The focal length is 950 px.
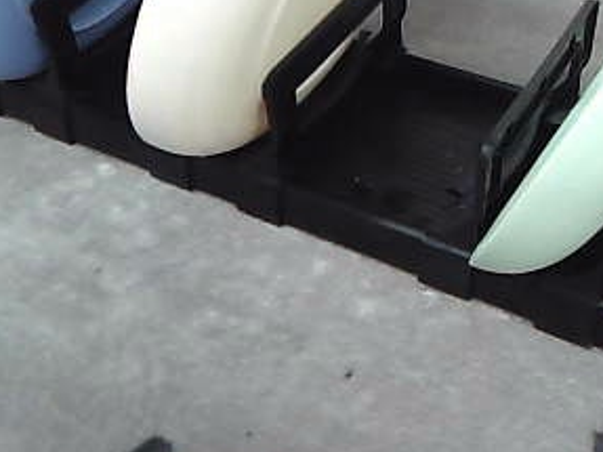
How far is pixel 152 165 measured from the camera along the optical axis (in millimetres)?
446

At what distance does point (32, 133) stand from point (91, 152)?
0.037 meters

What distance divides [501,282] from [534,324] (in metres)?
0.021

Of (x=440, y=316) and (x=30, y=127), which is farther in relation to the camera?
(x=30, y=127)

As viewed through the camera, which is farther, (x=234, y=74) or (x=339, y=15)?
(x=339, y=15)

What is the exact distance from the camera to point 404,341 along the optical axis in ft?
1.201

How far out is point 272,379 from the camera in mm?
361

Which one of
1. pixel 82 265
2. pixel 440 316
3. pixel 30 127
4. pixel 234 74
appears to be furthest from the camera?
pixel 30 127

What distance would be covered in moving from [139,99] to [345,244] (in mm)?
108

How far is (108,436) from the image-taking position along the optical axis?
0.354 m

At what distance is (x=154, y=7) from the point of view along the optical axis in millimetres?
315

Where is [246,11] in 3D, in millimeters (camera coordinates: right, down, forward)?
(-18, -72, 323)

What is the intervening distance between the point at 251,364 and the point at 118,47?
0.202 metres

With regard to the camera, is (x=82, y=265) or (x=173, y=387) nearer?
(x=173, y=387)

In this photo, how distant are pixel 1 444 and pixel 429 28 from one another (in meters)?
0.298

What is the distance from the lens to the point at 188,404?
35.8 centimetres

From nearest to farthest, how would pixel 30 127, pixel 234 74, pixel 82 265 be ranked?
pixel 234 74
pixel 82 265
pixel 30 127

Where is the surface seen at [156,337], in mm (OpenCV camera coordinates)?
(-57, 44, 383)

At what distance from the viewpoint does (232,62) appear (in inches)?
13.35

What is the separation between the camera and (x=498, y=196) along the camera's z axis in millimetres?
354

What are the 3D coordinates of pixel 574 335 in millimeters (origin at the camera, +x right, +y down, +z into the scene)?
(103, 41, 352)

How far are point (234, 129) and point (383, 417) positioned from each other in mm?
126

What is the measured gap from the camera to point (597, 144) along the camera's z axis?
248 mm
